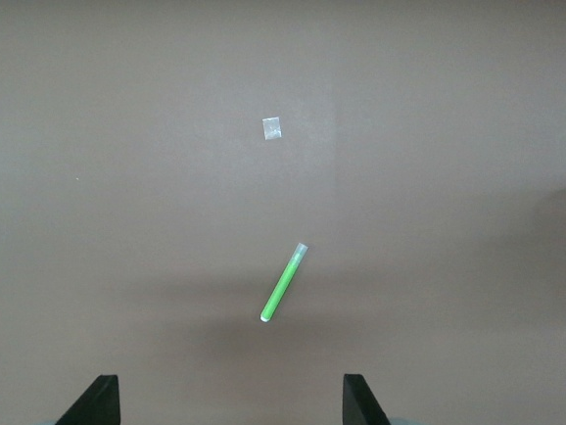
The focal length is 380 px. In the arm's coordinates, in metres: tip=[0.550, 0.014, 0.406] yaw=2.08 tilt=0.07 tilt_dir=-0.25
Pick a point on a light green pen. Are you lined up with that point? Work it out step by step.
Light green pen: at (290, 269)
Where the gripper would land: (262, 242)
Offset right in the picture ~ 0.041 m
Offset up in the picture ~ -0.039 m
Picture right, in the arm's axes = (cos(yaw), sin(yaw)) = (cos(2.08), sin(2.08)) = (-0.487, 0.873)
Picture up, in the arm's axes = (-sin(yaw), cos(yaw)) = (-0.873, -0.487)
Move = offset right * picture right + offset up * picture up = 0.041 * (-0.487, 0.873) + (-0.039) * (-0.873, -0.487) = (0.014, 0.055) m
Target = tip + move = (0.550, 0.014) + (0.014, 0.055) = (0.564, 0.069) m
Length of the move = sqrt(0.014**2 + 0.055**2) = 0.057 m
Lined up (within 0.02 m)? 0.057 >= 0.02, so no
